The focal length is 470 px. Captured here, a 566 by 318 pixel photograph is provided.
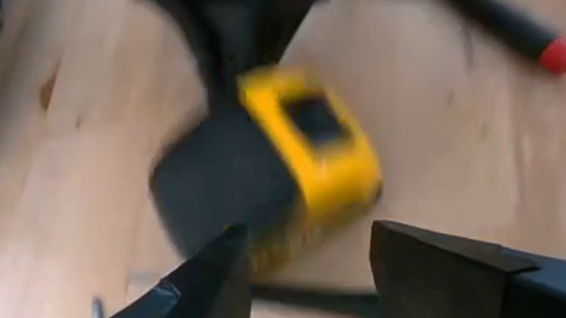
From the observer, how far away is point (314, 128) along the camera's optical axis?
176 millimetres

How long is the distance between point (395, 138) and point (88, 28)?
0.732 feet

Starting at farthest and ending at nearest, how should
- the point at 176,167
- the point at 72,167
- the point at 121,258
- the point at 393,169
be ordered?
1. the point at 72,167
2. the point at 121,258
3. the point at 393,169
4. the point at 176,167

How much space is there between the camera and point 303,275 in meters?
0.204

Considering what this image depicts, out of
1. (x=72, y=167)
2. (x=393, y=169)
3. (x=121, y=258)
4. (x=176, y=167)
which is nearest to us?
(x=176, y=167)

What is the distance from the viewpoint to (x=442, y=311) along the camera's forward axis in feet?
0.243

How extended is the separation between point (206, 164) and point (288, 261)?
0.063 metres

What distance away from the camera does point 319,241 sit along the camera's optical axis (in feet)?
0.682

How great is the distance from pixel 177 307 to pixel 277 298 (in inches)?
5.66

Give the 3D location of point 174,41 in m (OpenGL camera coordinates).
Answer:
(-0.066, 0.072, -0.284)

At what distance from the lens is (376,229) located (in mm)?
109

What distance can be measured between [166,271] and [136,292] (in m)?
0.019

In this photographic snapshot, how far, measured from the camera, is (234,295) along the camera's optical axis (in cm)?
7.9

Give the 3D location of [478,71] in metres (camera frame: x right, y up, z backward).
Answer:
(0.089, 0.040, -0.216)

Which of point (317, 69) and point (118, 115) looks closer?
point (317, 69)

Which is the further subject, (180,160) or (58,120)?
(58,120)

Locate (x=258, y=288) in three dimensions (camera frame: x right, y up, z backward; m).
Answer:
(-0.011, -0.058, -0.207)

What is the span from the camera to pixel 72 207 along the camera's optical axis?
25.8 cm

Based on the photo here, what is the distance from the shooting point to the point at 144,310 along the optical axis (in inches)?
2.55

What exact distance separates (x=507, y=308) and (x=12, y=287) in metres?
0.264

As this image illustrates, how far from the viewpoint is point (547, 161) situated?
191 mm

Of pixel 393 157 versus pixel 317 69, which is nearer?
pixel 393 157

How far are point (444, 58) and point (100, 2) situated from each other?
0.233 meters
